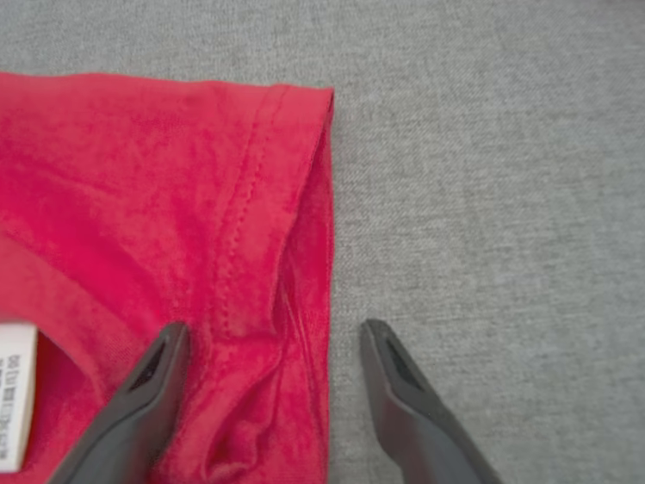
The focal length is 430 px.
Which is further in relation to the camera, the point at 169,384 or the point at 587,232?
the point at 587,232

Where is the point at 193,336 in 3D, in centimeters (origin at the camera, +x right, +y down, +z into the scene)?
(-2.9, 2.1, 9.2)

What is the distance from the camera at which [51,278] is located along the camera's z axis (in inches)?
3.48

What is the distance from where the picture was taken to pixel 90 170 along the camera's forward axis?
0.10m

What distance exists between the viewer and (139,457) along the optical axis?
0.212ft

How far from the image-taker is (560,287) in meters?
0.10

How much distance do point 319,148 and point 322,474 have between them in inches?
3.03

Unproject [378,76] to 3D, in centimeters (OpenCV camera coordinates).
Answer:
(1.6, -4.8, 13.3)

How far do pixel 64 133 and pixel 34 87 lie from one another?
17mm

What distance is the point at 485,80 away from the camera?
0.13 m

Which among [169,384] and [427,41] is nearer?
[169,384]

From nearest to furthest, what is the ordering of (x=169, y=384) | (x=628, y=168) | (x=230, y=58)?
(x=169, y=384), (x=628, y=168), (x=230, y=58)

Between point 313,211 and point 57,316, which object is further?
point 313,211

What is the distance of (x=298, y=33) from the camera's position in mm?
144

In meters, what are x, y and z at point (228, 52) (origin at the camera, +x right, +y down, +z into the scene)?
(-0.030, -0.060, 0.141)

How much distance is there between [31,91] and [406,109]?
10.0 centimetres

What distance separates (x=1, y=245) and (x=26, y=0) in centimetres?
13.6

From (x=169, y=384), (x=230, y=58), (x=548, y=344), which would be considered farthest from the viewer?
(x=230, y=58)

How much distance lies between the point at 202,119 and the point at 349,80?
48mm

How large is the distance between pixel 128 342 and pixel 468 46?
5.00 inches

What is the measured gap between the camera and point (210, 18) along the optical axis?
0.15 m

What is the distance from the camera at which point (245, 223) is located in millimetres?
94

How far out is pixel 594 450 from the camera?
0.09 meters
